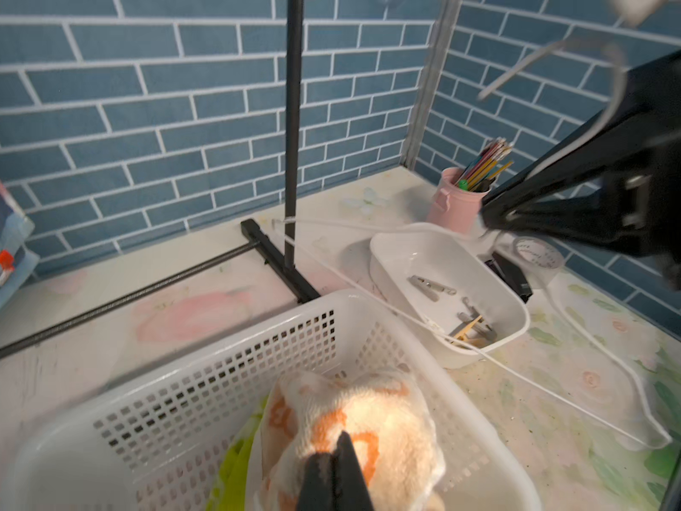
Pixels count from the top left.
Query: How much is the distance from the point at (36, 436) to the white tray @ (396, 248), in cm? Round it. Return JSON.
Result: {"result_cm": 50}
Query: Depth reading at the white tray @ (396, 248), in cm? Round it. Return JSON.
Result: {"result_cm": 54}
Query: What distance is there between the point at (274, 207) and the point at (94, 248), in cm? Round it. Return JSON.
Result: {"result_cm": 32}
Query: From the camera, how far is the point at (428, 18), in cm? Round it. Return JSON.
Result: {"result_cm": 67}
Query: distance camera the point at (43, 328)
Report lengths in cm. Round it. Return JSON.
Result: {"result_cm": 37}
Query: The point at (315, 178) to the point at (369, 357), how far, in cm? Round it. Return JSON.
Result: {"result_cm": 48}
